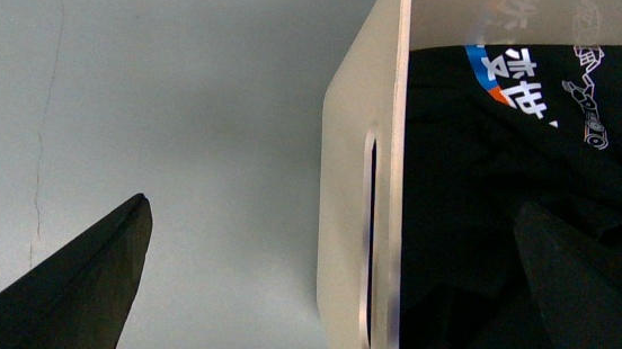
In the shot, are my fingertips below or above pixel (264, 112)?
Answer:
below
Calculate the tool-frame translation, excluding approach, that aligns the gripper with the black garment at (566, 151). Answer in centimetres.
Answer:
right: 17.8 / down: 9.7
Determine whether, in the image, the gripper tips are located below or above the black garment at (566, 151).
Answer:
below
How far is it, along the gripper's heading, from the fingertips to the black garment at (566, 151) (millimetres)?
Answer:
176
